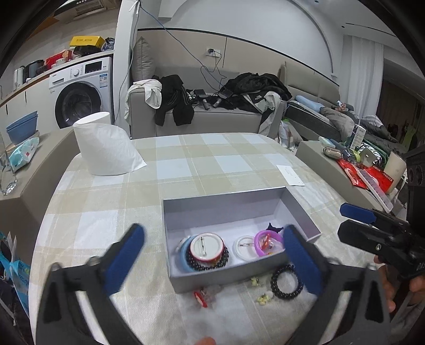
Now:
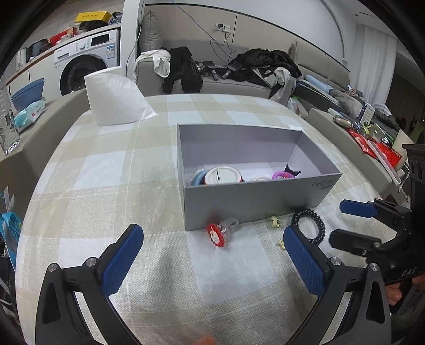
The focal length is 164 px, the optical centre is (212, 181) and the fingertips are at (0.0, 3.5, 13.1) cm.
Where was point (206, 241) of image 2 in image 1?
[193, 302]
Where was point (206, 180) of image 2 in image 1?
[191, 249]
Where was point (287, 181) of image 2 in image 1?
[264, 258]
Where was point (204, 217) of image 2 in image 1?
[189, 285]
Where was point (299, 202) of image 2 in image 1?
[279, 261]
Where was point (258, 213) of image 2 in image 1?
[239, 276]
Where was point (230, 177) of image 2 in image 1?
[214, 246]
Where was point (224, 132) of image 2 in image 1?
[208, 200]
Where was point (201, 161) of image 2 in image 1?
[187, 225]
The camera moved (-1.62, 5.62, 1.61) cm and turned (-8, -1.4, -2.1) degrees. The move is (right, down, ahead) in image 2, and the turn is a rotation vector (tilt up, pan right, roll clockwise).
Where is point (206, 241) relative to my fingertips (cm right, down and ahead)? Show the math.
Match in image 1: (193, 302)
Lens distortion: too large to triangulate
Depth by eye: about 14.8 cm
Right of the camera: about -0.6 cm
Down from the camera: about 5.8 cm
From the fingertips = (right, down, depth) - fingertips = (-0.6, 5.8, 14.8) - (0.0, 3.5, 13.1) = (-0.6, 2.3, 1.7) cm
Would the fingertips close on that exact spot? no
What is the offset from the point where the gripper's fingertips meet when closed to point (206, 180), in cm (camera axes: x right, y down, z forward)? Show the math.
Match in image 1: (191, 249)
Lens distortion: too large to triangulate
Depth by eye: about 18.2 cm
Right of the camera = (x - centre x) * depth / focal length = (206 - 212) * 18.2 / 164 = -0.7 cm
Down from the camera = (y - centre y) * depth / focal length = (180 - 181) * 18.2 / 164 = -0.1 cm
From the fingertips = (right, down, depth) - fingertips = (-0.7, -0.1, 18.2) - (0.0, 3.5, 13.1) = (-0.7, -3.6, 5.1) cm
Would the fingertips close on that exact spot? no
